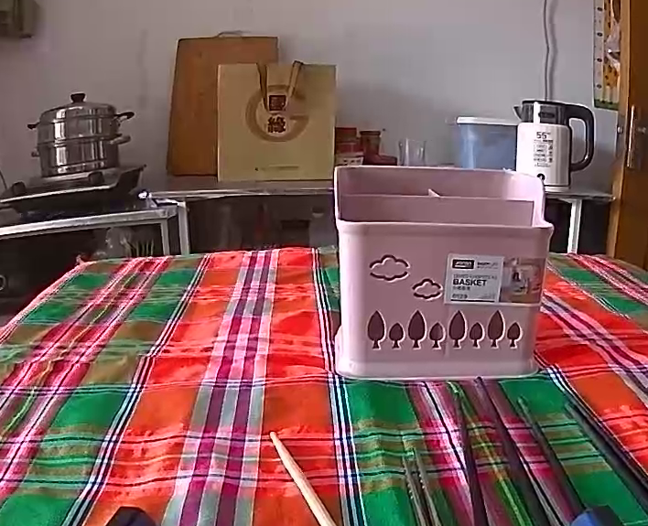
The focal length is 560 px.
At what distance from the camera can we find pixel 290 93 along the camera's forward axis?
1.457 metres

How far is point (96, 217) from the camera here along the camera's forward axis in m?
1.273

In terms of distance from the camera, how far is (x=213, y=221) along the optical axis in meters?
1.634

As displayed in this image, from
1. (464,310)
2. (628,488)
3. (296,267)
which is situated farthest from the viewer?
(296,267)

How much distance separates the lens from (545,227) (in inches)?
14.25

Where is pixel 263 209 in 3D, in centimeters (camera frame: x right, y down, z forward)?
(-18.0, -15.9, 166.6)

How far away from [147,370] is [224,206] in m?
1.267

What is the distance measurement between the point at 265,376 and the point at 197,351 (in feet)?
0.249

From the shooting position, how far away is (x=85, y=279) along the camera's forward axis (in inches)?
25.17

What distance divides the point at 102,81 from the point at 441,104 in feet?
3.563

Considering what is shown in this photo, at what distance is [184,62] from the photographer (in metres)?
1.646

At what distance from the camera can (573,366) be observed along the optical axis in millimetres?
387

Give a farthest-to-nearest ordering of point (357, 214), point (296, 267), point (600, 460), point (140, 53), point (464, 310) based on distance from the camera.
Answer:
1. point (140, 53)
2. point (296, 267)
3. point (357, 214)
4. point (464, 310)
5. point (600, 460)

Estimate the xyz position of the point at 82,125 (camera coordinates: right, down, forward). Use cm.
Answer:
(-64.6, -38.7, 139.2)

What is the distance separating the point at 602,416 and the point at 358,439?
0.161 metres

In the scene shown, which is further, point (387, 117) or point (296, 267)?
point (387, 117)

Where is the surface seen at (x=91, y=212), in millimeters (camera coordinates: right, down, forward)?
(-565, -138, 1296)

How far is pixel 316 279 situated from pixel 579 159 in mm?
1070

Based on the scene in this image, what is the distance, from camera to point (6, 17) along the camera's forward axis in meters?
1.480

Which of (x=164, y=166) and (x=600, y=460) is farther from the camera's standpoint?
(x=164, y=166)

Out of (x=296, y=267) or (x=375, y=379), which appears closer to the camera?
(x=375, y=379)

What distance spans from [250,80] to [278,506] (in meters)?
1.333

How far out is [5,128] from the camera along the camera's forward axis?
1.634m
